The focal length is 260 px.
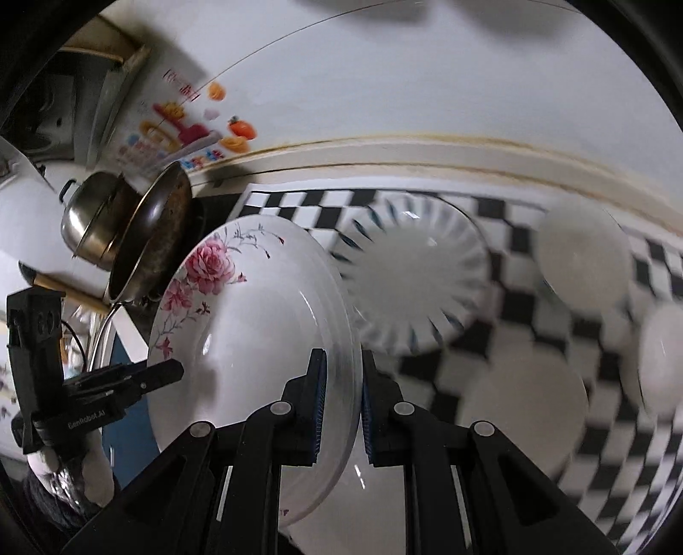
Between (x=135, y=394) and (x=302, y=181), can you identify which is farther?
(x=302, y=181)

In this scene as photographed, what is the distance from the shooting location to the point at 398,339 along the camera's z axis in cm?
26.9

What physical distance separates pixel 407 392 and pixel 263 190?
42.2cm

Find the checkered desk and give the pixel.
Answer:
[534, 239]

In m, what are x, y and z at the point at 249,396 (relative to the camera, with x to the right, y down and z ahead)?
(-0.061, 0.073, 0.160)

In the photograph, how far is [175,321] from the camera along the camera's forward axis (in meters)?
0.198

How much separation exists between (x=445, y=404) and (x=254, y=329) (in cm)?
19.1

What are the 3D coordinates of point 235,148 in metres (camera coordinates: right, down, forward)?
(-0.216, -0.293, 0.457)

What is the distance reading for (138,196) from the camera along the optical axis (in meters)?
0.579

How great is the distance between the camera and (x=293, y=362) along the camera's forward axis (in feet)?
0.472

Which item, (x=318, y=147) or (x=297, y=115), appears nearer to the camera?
(x=297, y=115)

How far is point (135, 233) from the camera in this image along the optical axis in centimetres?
48.6

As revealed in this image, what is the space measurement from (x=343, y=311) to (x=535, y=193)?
11.95 inches

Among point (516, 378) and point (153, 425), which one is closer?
point (153, 425)

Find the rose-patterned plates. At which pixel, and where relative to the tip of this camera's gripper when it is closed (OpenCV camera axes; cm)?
[256,333], offset (-5.6, -0.7, 3.7)

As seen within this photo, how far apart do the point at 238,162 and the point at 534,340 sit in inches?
23.49

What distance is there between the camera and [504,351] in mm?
214

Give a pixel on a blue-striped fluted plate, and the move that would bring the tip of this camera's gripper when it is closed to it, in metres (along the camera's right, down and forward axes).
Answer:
(418, 278), offset (0.086, -0.049, 0.151)

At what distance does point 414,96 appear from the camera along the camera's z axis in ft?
0.762

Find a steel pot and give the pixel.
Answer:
[94,222]

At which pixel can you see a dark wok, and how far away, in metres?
(154,243), 0.322 metres

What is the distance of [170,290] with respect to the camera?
195mm
